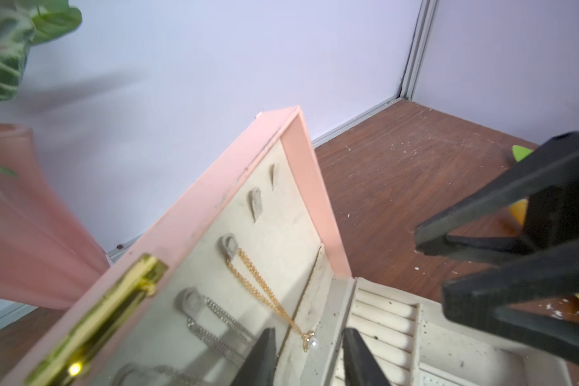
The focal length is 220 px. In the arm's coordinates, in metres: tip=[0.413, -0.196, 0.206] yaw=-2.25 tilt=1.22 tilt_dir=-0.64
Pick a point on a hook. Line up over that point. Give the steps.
Hook: at (227, 245)
Where the gripper would land: (320, 372)
Gap right in the image ≈ -0.040 m
Gap up in the image ≈ 0.036 m
Image right, in the arm's axes = (cos(yaw), sin(yaw)) = (cos(-2.25), sin(-2.25)) = (-0.628, -0.778)
Image up, in the arm's axes = (-sin(yaw), cos(yaw)) = (0.778, -0.628)
Move = gap right × image right + gap up × image up = -0.040 × (-0.628, -0.778) + 0.036 × (0.778, -0.628) = (0.053, 0.009) m
New position = tip + move = (0.413, -0.196) + (0.053, 0.009) = (0.466, -0.187) m
Distance to move = √(0.053² + 0.009²) = 0.054 m
Lined up before moving (within 0.02 m)? 0.054 ≥ 0.02, so no
